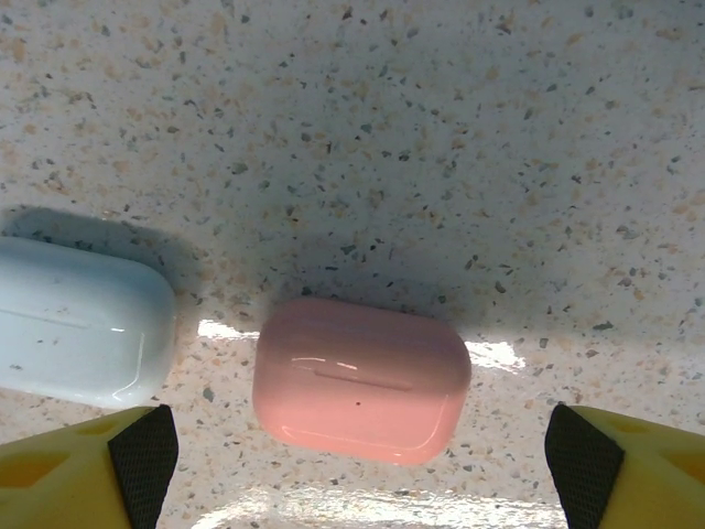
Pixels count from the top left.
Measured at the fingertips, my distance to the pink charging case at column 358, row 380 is 2.8 cm.
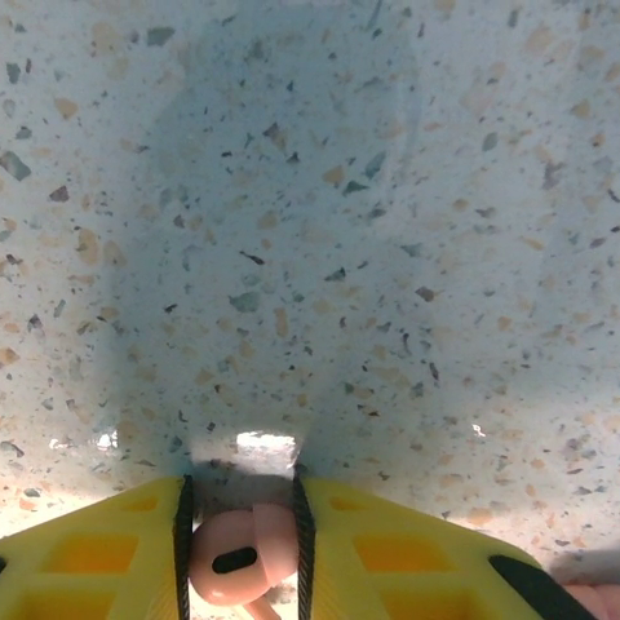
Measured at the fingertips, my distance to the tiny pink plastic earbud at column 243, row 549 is 0.9 cm.
